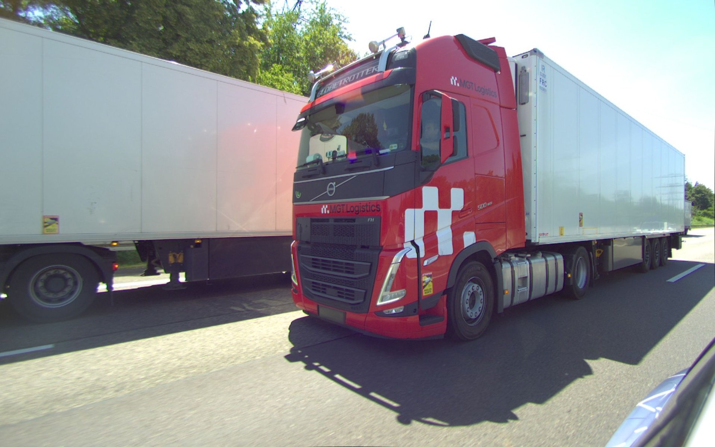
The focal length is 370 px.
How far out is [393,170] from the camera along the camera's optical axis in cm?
449

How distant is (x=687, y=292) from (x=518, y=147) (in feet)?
17.4

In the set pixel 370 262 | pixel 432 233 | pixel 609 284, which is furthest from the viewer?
pixel 609 284

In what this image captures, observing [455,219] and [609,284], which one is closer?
[455,219]

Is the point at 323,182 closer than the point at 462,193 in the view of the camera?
No

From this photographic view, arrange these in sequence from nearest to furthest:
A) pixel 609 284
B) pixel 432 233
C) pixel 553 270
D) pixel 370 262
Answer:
pixel 432 233
pixel 370 262
pixel 553 270
pixel 609 284

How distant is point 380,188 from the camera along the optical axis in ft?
15.3

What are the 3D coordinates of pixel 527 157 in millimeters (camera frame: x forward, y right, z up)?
(5566, 2638, 897)

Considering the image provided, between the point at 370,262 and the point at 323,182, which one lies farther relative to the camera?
the point at 323,182

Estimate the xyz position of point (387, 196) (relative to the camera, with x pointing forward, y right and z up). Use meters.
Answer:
(4.54, 0.42, 0.27)

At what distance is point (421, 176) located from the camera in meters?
4.21

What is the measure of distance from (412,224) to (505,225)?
65.6 inches

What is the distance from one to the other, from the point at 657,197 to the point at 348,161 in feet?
34.4

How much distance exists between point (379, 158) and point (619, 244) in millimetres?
7318

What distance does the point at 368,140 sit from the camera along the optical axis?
21.6ft

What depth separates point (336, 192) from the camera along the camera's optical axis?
17.7 ft

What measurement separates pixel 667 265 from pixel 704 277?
271cm

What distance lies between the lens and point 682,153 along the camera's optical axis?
13334mm

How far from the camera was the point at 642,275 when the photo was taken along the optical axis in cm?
959

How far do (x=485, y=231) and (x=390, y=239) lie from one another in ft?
4.17

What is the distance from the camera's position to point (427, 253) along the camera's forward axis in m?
4.14

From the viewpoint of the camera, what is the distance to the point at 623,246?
29.5 ft

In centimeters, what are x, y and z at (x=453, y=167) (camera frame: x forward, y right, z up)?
(419, 115, 56)
